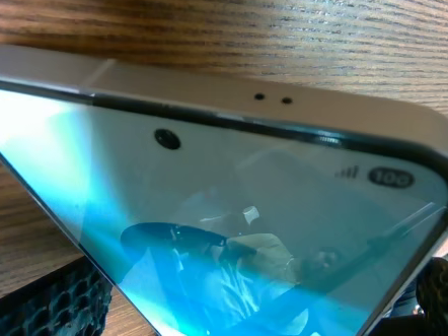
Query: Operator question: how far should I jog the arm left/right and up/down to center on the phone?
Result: 0.1 cm to the left, then 4.2 cm up
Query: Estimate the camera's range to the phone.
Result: approximately 5.3 cm
